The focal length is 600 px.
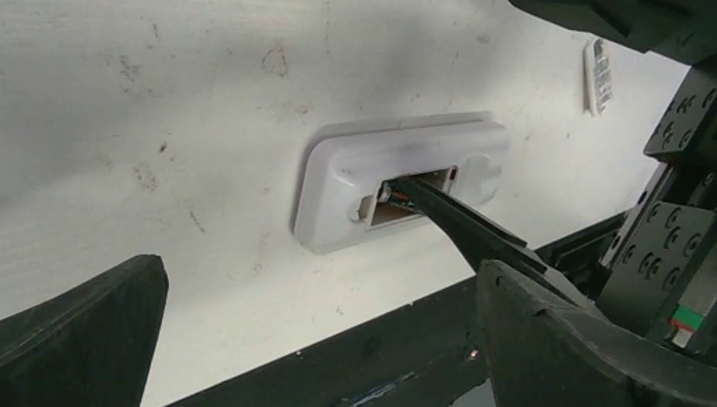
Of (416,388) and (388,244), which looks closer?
(388,244)

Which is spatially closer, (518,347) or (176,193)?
(518,347)

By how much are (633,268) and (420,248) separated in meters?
0.16

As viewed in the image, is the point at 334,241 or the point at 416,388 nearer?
the point at 334,241

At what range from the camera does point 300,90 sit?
22.0 cm

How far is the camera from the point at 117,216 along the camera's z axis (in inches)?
7.45

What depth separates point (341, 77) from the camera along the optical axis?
0.759ft

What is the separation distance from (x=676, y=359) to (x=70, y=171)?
0.16 metres

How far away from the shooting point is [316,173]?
0.23m

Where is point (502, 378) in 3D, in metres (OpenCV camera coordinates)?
(0.030, 0.037, 0.127)

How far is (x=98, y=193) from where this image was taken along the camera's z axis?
18.1 cm

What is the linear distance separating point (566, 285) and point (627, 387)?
12.1 cm

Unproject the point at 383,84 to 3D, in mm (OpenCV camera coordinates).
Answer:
(10, -50, 250)

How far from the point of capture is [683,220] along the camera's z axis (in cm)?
16.6

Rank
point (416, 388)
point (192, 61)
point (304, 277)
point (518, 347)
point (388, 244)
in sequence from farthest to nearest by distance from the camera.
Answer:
point (416, 388) → point (388, 244) → point (304, 277) → point (192, 61) → point (518, 347)

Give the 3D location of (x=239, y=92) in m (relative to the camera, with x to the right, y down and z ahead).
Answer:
(-0.041, -0.038, 0.201)

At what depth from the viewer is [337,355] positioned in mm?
323

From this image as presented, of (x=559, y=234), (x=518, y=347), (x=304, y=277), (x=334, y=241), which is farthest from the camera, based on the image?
(x=559, y=234)

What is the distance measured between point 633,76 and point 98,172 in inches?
15.23

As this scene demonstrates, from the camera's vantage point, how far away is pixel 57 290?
186mm

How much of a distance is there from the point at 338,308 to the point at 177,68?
0.16 m

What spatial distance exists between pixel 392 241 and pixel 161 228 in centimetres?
13.6

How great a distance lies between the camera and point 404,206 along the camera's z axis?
0.867 ft
